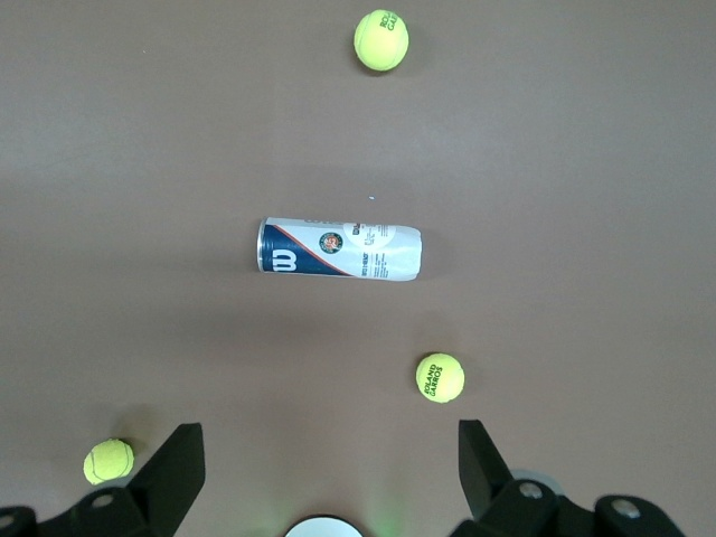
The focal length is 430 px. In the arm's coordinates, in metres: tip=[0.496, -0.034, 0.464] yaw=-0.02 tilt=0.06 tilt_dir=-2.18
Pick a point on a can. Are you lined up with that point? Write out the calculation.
Can: at (292, 246)
Going straight down, the gripper lands at: (360, 264)
Offset right in the picture ≈ -0.086 m
Offset up in the picture ≈ 0.024 m
Picture right, in the arm's axes = (cos(yaw), sin(yaw)) = (cos(-0.02), sin(-0.02)) = (1.000, -0.020)
Picture up, in the arm's axes = (-sin(yaw), cos(yaw)) = (0.020, 1.000)
Move = offset right × picture right + offset up × picture up = -0.086 × (1.000, -0.020) + 0.024 × (0.020, 1.000) = (-0.086, 0.026) m
Goal = tip + move = (0.496, -0.034) + (-0.086, 0.026) = (0.410, -0.008) m
Distance to move = √((-0.086)² + 0.026²) = 0.090 m
Lined up (within 0.02 m)? 0.090 ≥ 0.02, so no
